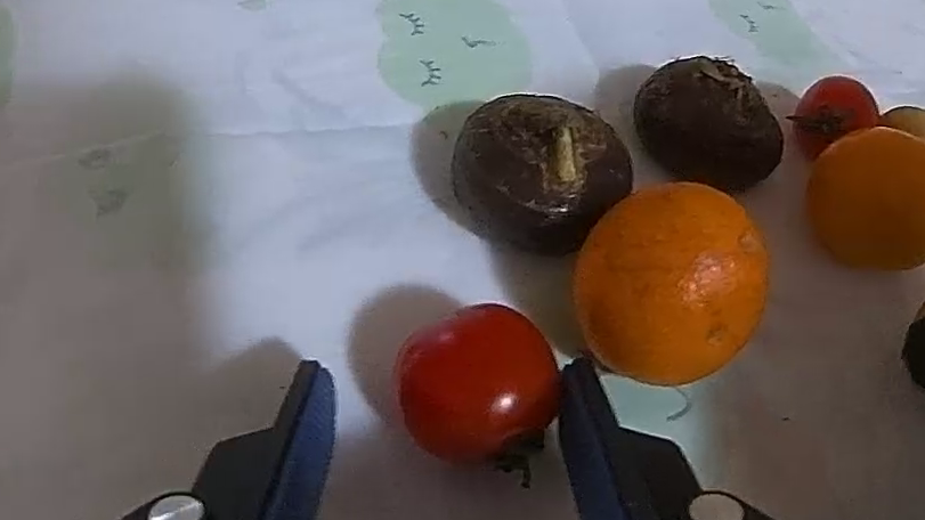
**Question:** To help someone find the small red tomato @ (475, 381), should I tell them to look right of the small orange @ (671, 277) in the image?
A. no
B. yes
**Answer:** A.

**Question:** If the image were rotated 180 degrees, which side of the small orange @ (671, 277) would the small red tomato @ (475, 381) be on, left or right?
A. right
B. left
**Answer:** A.

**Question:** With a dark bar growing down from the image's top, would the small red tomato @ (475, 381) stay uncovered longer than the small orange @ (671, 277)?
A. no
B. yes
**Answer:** B.

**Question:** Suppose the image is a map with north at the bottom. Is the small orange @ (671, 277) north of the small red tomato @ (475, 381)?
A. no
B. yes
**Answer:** A.

